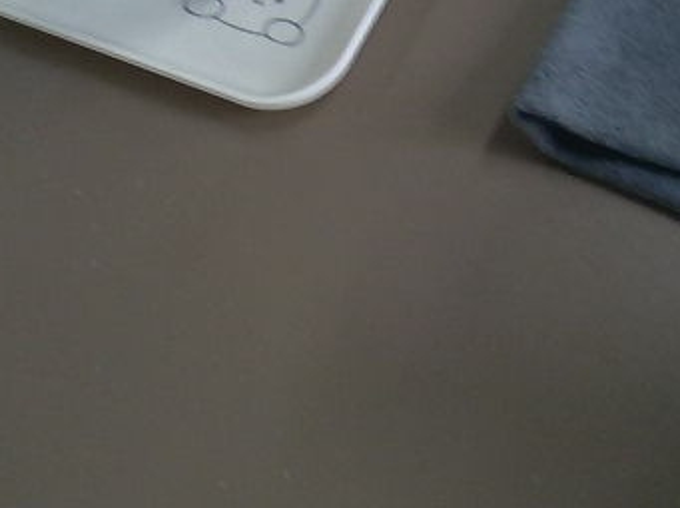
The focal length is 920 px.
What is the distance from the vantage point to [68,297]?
0.385m

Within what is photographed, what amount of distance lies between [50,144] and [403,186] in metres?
0.161

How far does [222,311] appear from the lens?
14.49 inches

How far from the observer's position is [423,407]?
33.6cm

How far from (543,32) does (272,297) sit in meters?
0.160

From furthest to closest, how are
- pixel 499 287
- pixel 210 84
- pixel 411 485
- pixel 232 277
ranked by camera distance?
pixel 210 84, pixel 232 277, pixel 499 287, pixel 411 485

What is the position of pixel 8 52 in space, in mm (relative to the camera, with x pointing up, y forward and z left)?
(95, 446, 155)

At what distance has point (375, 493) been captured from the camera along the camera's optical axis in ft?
1.073

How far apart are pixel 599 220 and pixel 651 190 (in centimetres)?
2.2

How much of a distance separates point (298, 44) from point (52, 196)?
12.5 centimetres

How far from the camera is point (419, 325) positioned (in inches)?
13.73

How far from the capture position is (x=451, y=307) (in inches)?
13.75

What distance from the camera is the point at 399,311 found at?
1.157 ft

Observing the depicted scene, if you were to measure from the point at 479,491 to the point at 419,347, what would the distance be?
5.8 centimetres

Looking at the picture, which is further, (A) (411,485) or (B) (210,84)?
(B) (210,84)

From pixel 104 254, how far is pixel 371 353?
0.123 m

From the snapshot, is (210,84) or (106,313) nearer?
(106,313)

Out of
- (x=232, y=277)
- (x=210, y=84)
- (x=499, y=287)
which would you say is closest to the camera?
(x=499, y=287)

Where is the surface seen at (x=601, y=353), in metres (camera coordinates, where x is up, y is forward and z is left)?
(-0.036, 0.330, -0.095)

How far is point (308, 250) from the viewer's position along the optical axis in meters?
0.371

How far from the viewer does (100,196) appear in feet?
1.322

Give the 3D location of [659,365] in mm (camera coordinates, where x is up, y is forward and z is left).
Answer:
(-40, 324, -114)
